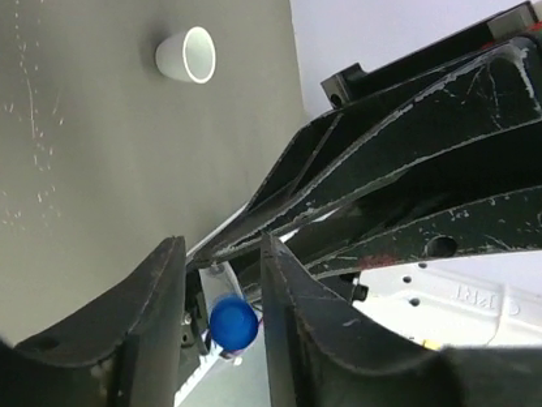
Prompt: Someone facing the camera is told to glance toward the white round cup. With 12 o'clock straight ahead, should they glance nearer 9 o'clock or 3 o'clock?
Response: 3 o'clock

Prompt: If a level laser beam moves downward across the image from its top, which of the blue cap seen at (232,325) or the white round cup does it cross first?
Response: the white round cup

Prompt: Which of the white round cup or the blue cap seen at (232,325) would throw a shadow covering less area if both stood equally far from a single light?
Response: the blue cap

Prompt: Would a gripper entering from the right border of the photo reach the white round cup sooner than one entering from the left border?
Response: no

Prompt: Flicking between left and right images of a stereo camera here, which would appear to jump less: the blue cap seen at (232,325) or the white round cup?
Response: the white round cup

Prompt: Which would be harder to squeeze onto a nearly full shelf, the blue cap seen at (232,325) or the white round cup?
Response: the white round cup

